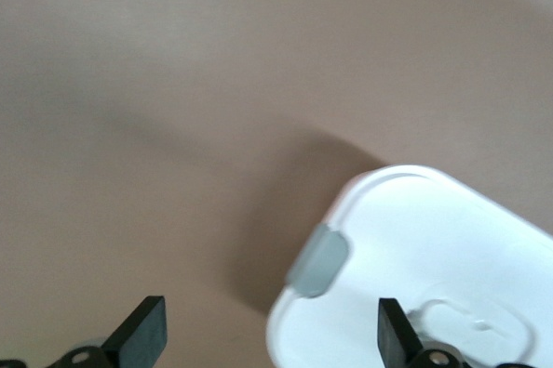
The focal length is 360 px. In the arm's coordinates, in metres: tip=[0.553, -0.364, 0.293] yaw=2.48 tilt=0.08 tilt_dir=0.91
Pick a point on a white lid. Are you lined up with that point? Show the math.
White lid: pixel (487, 285)
Where the gripper would land: (286, 190)
Gap right in the picture ≈ 0.181 m
Gap up in the picture ≈ -0.060 m
Picture right, in the arm's axes = (cos(yaw), sin(yaw)) = (cos(2.48), sin(2.48)) = (-0.789, 0.614)
Picture up, in the arm's axes = (-sin(yaw), cos(yaw)) = (-0.614, -0.789)
Move = gap right × picture right + gap up × picture up = 0.181 × (-0.789, 0.614) + (-0.060) × (-0.614, -0.789) = (-0.106, 0.158) m
New position = tip + move = (0.553, -0.364) + (-0.106, 0.158) = (0.447, -0.206) m
Length of the move = √((-0.106)² + 0.158²) = 0.190 m
Lined up (within 0.02 m)? 0.190 ≥ 0.02, so no
